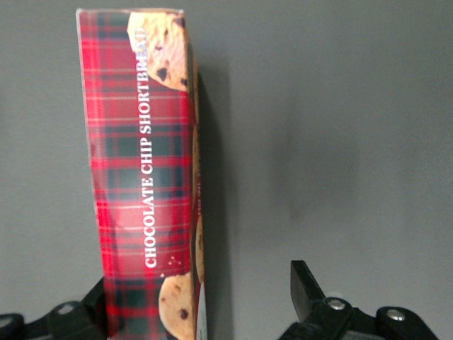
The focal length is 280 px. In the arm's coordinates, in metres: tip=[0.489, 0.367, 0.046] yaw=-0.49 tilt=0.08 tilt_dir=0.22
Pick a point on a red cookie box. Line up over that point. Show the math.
Red cookie box: pixel (146, 178)
Spot straight below the gripper: (208, 239)
Offset right in the picture ≈ -0.023 m
Offset up in the picture ≈ 0.057 m
Picture right, in the arm's axes = (cos(yaw), sin(yaw)) = (cos(-0.49), sin(-0.49)) = (0.882, -0.471)
Picture up, in the arm's axes = (-sin(yaw), cos(yaw)) = (0.471, 0.882)
Move = offset right * picture right + offset up * picture up = -0.023 * (0.882, -0.471) + 0.057 * (0.471, 0.882) = (0.007, 0.061) m
Goal = tip + move = (0.489, 0.367) + (0.007, 0.061) = (0.496, 0.428) m
Distance to move = sqrt(0.007^2 + 0.061^2) = 0.061 m
Lined up before moving (within 0.02 m)? 0.061 >= 0.02, so no
